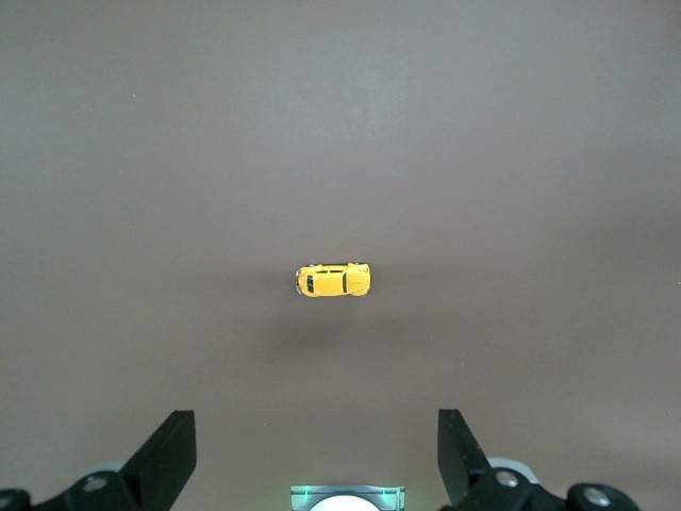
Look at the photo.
Q: Grasp planning: width of the yellow beetle car, in cm?
A: 4.6
Q: Measure longest side of the yellow beetle car. I need it in cm.
A: 10.7
Q: Distance of the yellow beetle car from the lens, in cm?
A: 59.0
